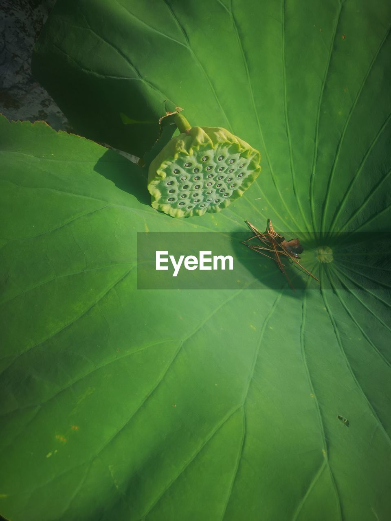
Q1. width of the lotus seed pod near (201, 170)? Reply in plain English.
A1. A gripper closing on the lotus seed pod near (201, 170) needs an opening of about 10.0cm.

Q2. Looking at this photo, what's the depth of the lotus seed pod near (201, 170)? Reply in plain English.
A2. From the lens, the lotus seed pod near (201, 170) is about 43.4cm away.

